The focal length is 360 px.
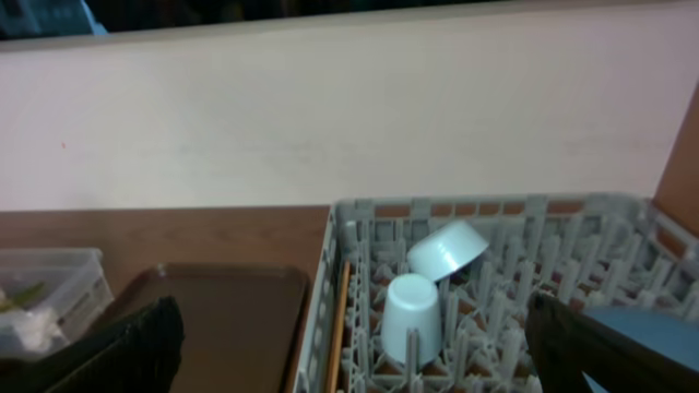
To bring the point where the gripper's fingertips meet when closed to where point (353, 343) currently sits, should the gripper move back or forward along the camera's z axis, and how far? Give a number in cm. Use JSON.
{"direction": "forward", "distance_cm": 35.9}

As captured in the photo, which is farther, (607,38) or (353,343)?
(607,38)

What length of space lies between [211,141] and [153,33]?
0.743 ft

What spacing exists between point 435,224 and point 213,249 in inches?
16.29

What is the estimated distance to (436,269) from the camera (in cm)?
45.7

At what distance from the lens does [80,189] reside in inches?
32.63

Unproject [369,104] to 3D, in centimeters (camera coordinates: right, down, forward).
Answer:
(4.5, -17.3, 67.6)

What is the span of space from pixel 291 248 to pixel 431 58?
1.406 ft

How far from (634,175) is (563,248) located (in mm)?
282

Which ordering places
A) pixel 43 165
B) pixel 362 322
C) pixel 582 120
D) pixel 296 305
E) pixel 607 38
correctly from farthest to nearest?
pixel 43 165 > pixel 582 120 > pixel 607 38 > pixel 296 305 > pixel 362 322

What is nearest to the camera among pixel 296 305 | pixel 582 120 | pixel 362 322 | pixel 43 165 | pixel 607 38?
pixel 362 322

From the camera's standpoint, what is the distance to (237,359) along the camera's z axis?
1.508 ft

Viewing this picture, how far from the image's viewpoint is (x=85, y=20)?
70.0 centimetres

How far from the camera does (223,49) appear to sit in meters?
0.654

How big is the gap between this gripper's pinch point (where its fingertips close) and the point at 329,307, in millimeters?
380

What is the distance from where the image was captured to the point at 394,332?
399mm

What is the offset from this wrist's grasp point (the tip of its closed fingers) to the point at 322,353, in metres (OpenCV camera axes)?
(-0.027, 0.146, 0.309)

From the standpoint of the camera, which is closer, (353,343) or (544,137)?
(353,343)

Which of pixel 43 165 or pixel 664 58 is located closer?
pixel 664 58

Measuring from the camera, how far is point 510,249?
57.9cm

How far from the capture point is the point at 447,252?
457 mm

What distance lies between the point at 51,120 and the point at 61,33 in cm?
18.2

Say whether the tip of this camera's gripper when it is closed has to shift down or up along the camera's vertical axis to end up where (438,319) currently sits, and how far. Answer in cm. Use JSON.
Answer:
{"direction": "down", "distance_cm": 10.6}

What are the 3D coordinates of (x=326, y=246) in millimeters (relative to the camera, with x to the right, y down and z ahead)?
(-28, 72, 498)

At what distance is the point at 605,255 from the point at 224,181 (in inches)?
28.69

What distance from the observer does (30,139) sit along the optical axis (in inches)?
30.69

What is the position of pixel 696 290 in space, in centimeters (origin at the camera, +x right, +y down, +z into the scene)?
(44.4, 12.2, 44.6)
